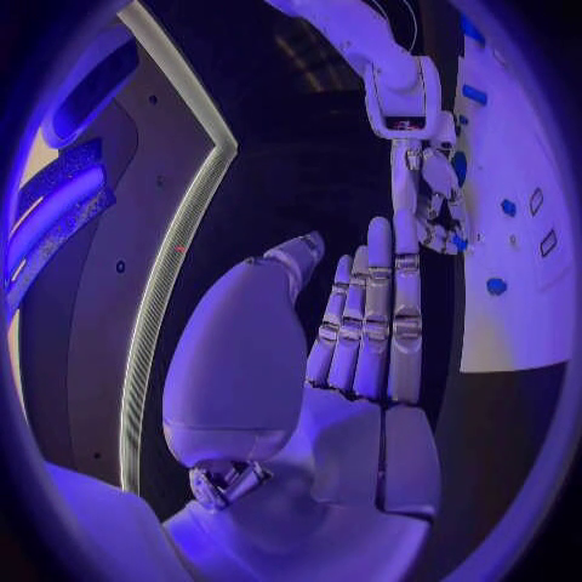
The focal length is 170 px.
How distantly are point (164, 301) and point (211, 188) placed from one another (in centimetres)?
94.6

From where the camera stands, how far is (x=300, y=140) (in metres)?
1.233

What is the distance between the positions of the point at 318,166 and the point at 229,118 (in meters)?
1.311

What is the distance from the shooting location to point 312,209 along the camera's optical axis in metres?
0.934

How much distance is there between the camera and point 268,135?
1469 mm

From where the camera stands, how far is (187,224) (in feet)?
3.810

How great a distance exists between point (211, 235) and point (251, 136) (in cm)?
119.4

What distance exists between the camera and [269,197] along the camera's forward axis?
1.092 metres

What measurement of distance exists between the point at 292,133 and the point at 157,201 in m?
1.291

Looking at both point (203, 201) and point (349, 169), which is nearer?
point (349, 169)

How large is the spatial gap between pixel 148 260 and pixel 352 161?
5.096 ft

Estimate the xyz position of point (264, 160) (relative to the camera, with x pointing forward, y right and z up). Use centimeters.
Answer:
(129.4, -27.2, 93.5)

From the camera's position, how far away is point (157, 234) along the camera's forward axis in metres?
0.956

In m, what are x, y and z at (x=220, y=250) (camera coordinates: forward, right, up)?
(1.071, -0.527, 0.224)

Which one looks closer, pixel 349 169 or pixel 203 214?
pixel 349 169

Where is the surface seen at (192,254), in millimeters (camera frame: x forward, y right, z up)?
(1164, -833, 234)

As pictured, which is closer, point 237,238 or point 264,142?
point 237,238

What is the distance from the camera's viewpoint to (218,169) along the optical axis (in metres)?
1.435

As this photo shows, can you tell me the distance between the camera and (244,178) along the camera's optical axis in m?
1.295

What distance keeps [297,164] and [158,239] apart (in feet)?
3.834

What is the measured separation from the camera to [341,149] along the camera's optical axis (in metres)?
1.028
